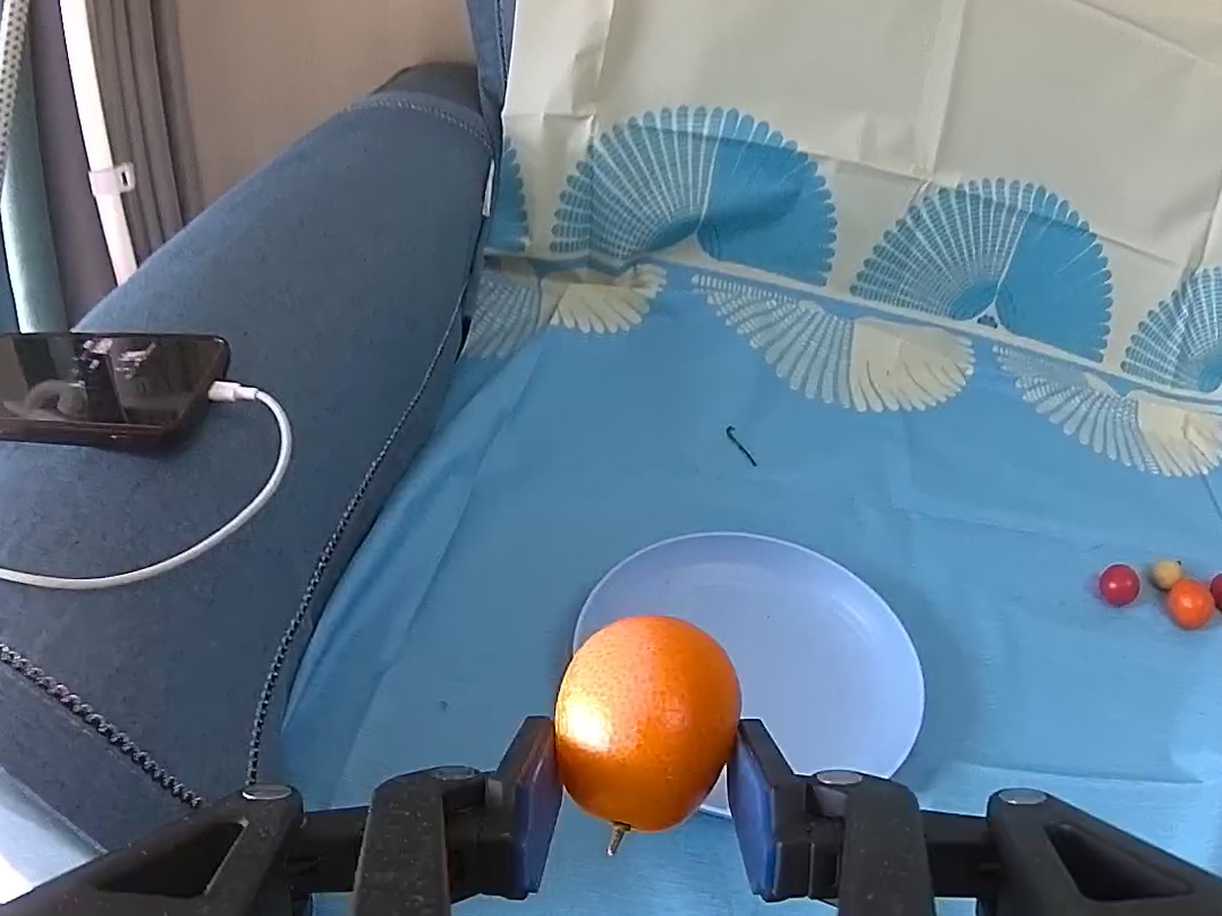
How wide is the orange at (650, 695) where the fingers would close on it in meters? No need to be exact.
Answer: 0.03 metres
